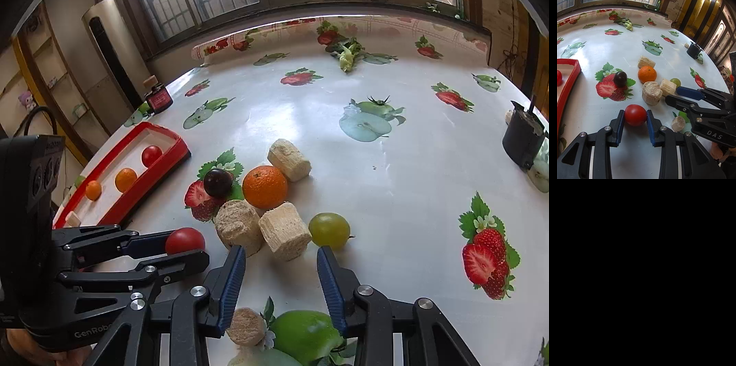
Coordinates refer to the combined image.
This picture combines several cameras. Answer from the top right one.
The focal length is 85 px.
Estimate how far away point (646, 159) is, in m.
0.097
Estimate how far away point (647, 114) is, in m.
0.112
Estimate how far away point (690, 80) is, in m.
0.209
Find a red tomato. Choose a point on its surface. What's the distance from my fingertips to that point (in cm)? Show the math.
Where the fingertips would meet: pixel (635, 112), depth: about 13.1 cm
Red tomato: pixel (635, 115), depth: about 10.2 cm
Forward = object depth - fingertip depth = 10.2 - 13.1 = -2.9 cm
Right of the fingertips: about 0.0 cm
Down from the fingertips: about -0.4 cm
Total distance = sqrt(forward^2 + right^2 + down^2) = sqrt((-2.9)^2 + 0.0^2 + (-0.4)^2) = 2.9 cm
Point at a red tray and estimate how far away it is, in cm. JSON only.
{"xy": [576, 68], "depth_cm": 12.3}
